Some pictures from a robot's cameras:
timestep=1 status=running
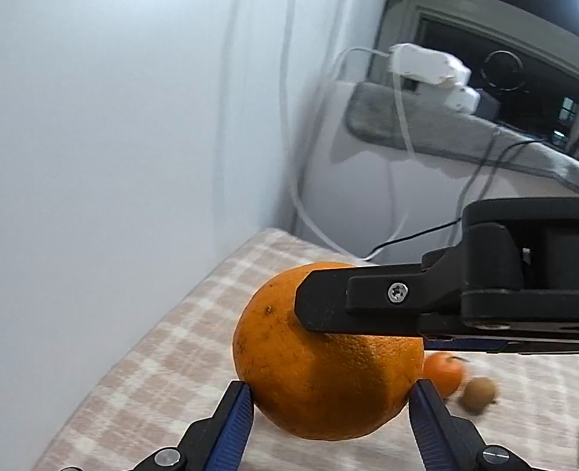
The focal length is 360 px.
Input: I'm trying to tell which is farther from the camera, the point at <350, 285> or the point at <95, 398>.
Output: the point at <95, 398>
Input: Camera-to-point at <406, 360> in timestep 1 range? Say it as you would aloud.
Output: eleven centimetres
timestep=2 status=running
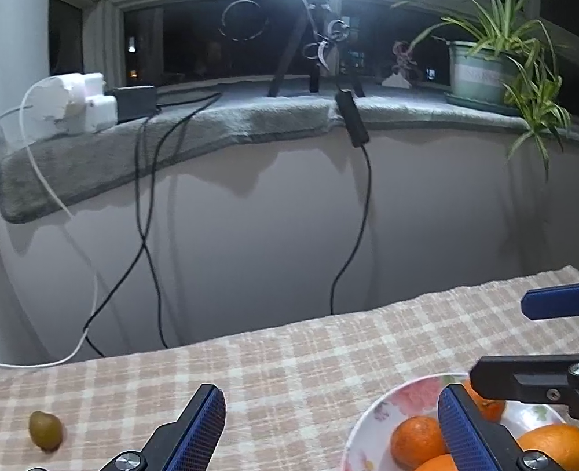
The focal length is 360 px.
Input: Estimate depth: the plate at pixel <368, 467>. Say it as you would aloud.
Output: eighteen centimetres
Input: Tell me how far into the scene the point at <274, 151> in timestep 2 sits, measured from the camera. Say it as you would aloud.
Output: forty-one centimetres
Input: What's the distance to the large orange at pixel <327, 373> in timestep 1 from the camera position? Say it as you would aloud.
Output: ten centimetres
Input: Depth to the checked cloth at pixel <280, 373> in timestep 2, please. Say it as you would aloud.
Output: twenty-nine centimetres
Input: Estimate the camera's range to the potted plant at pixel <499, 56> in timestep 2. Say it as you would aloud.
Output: forty-five centimetres
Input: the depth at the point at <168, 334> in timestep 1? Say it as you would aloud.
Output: twenty-six centimetres
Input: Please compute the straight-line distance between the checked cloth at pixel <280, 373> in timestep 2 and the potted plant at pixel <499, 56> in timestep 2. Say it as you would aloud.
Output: fifty-six centimetres
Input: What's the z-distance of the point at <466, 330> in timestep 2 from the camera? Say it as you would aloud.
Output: thirty-two centimetres
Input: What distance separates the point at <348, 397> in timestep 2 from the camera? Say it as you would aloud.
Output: twenty-six centimetres
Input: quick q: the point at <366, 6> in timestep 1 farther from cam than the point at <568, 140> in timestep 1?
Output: no
